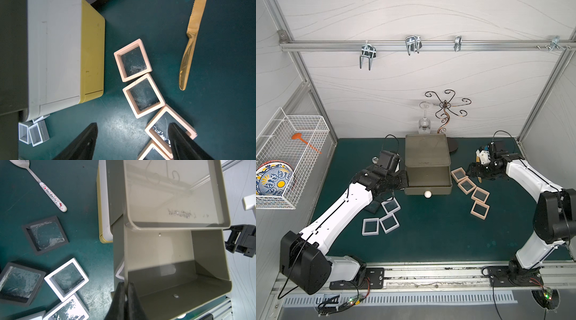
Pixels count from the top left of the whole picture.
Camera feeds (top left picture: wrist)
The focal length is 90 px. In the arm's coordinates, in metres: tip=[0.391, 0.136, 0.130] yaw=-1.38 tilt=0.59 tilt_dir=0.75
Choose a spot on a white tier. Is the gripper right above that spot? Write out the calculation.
White tier: pixel (55, 55)
Where the gripper would land: (149, 104)
Offset right in the image ≈ -0.115 m
Offset up in the image ≈ 0.083 m
Image right, in the arm's axes = (cos(yaw), sin(yaw)) = (cos(-1.38), sin(-1.38)) = (0.190, -0.982)
Image up, in the arm's axes = (-sin(yaw), cos(yaw)) = (0.982, 0.190)
Move = offset right * image right + offset up * image up = -0.115 * (0.190, -0.982) + 0.083 * (0.982, 0.190) = (0.060, 0.129) m
New position = tip + move = (0.391, 0.136) + (0.060, 0.129) = (0.451, 0.265) m
Distance to move = sqrt(0.060^2 + 0.129^2) = 0.142 m
Lined up (within 0.02 m)? 0.142 >= 0.02, so no
